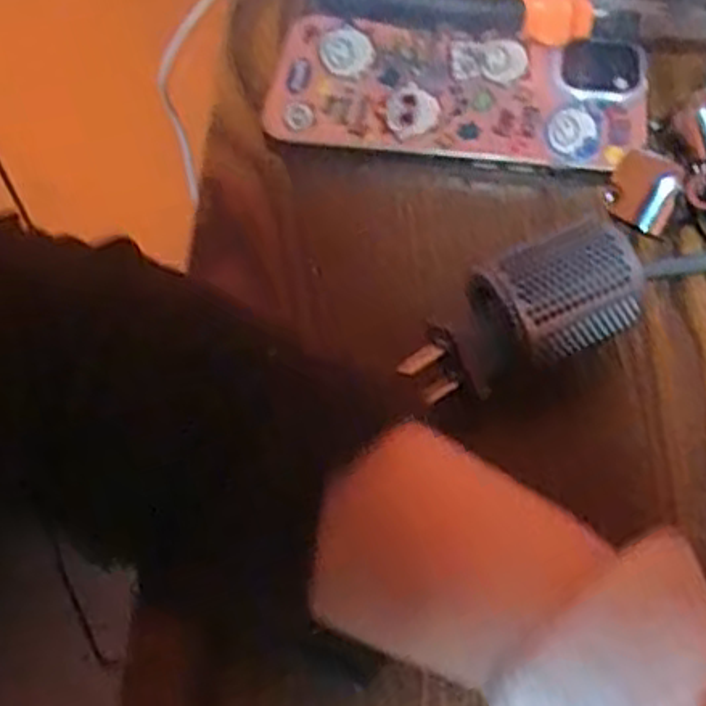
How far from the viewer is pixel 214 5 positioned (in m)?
0.407

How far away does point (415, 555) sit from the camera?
223mm

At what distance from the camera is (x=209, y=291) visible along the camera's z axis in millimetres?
310

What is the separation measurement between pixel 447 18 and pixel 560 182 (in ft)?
0.274

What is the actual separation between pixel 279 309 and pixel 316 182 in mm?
54

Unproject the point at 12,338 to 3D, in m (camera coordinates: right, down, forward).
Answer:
(-0.106, -0.005, 0.305)

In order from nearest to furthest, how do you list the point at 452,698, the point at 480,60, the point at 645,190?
1. the point at 452,698
2. the point at 645,190
3. the point at 480,60

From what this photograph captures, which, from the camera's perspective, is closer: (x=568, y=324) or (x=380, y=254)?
(x=568, y=324)

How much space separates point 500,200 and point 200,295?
115 millimetres

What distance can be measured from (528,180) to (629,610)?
190 mm

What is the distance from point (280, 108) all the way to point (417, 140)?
0.178 ft

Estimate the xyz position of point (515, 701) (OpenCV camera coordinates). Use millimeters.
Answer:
(34, 73, 202)

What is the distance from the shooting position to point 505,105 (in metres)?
0.350

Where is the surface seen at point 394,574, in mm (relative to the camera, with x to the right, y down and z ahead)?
(10, 51, 224)

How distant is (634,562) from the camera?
0.196 m

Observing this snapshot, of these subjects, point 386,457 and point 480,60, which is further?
point 480,60

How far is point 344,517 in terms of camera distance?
0.732 ft

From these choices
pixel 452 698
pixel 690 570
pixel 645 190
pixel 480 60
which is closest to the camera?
pixel 690 570

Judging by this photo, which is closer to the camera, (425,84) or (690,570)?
(690,570)

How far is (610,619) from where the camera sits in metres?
0.187

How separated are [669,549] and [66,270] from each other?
0.186 m

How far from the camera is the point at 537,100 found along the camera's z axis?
351 mm

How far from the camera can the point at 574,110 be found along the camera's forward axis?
34.8cm
